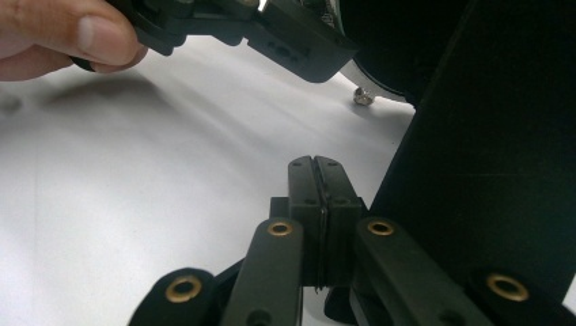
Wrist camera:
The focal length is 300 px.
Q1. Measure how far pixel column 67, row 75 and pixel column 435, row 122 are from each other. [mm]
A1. about 220 mm

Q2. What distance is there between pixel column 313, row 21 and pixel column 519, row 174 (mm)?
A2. about 83 mm

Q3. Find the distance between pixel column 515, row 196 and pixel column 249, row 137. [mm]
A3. about 118 mm

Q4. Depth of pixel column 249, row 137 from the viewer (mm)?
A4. about 158 mm

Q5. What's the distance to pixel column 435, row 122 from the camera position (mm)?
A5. about 71 mm

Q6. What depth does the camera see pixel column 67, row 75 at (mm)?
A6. about 190 mm

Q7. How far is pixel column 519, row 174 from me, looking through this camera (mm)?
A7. about 66 mm

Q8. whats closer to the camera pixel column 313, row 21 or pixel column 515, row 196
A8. pixel column 515, row 196

